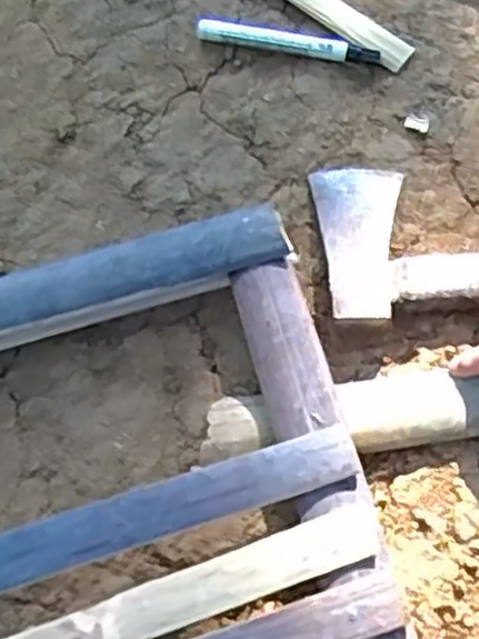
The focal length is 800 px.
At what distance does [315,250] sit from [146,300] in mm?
122

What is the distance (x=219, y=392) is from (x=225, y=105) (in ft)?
0.720

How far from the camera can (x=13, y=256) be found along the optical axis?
0.576 meters

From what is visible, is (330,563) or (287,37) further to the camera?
(287,37)

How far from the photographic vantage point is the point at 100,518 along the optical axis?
1.577ft

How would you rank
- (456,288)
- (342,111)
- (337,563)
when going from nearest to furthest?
(337,563) → (456,288) → (342,111)

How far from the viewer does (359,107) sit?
58.7 cm

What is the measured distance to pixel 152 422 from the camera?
21.31 inches

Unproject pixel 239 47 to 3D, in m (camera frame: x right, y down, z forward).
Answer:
(-0.001, -0.214, 0.607)

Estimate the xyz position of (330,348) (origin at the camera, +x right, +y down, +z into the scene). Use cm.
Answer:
(6.2, 1.8, 54.1)

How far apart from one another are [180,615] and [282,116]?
340 millimetres

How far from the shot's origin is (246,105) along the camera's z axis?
599 mm

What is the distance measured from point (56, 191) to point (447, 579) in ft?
1.211

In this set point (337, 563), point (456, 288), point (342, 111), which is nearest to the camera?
point (337, 563)

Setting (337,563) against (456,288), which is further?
(456,288)

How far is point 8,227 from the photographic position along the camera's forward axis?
582 millimetres

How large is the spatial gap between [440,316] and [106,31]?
0.348m

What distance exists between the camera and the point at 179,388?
21.46 inches

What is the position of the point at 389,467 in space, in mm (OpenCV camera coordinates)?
(95, 91, 513)

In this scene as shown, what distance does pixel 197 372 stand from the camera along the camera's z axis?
54.8cm

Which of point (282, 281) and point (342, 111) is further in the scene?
point (342, 111)

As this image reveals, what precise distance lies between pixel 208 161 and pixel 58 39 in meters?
0.169

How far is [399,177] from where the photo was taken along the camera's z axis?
0.566 metres
